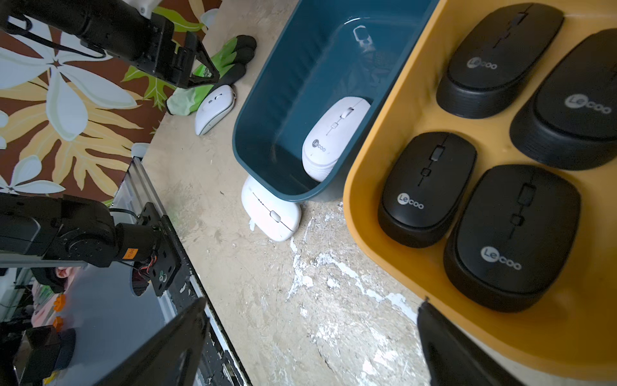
Is the part of the yellow tray near <560, 336> lost if only the right half of the frame is kept?
no
Suppose the yellow tray near <560, 336> gets flicked horizontally so it crosses the whole picture before leaving. Does it go left or right?
left
